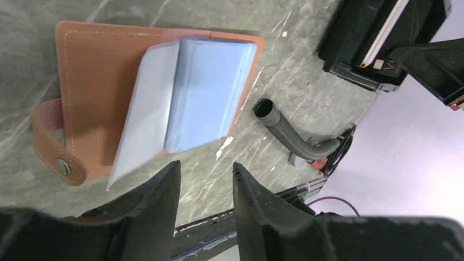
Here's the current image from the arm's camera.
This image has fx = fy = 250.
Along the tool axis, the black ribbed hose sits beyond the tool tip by 5 inches.
